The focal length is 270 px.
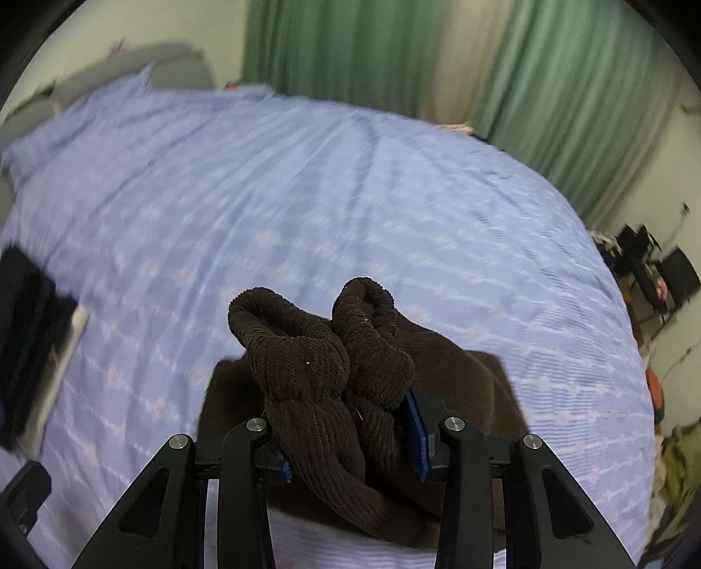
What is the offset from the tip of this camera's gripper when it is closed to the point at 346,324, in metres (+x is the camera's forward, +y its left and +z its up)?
(-0.015, 0.005, 0.027)

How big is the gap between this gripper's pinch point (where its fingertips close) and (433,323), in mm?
208

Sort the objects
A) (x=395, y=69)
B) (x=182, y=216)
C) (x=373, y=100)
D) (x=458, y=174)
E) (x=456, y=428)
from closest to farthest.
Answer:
1. (x=456, y=428)
2. (x=182, y=216)
3. (x=458, y=174)
4. (x=395, y=69)
5. (x=373, y=100)

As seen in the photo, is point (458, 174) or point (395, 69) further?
point (395, 69)

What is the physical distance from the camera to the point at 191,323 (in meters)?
0.261

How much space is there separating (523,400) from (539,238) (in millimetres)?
415

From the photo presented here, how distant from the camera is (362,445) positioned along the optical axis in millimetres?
84

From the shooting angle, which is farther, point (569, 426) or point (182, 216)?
point (182, 216)

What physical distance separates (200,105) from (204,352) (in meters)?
0.891

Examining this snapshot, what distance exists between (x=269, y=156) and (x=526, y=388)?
604 mm

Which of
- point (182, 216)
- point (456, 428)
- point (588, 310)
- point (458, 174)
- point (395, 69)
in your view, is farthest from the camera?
point (395, 69)

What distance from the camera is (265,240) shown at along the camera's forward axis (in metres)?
0.341

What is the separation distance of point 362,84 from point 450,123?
2.159 ft

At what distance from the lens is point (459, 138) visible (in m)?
0.867

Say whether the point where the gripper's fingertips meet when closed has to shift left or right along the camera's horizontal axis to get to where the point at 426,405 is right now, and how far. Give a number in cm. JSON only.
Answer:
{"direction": "right", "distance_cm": 2.4}

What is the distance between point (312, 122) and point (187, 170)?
42.4 centimetres

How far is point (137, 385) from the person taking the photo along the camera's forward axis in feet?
0.692

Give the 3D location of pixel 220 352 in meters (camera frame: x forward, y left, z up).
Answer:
(0.250, 0.138, -0.052)

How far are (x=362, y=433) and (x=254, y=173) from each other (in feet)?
1.576

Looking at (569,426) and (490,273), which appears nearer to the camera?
(569,426)

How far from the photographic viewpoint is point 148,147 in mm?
448

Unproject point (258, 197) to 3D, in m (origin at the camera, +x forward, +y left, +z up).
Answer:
(0.390, 0.155, 0.165)

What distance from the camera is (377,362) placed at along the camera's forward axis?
96mm

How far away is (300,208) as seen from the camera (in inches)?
15.30

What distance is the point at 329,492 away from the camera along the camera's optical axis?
0.229 ft

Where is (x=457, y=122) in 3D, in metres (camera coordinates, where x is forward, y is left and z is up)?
(1.459, -0.693, 1.223)

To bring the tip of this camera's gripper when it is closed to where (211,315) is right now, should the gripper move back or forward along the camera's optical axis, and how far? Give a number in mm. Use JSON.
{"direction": "forward", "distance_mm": 141}
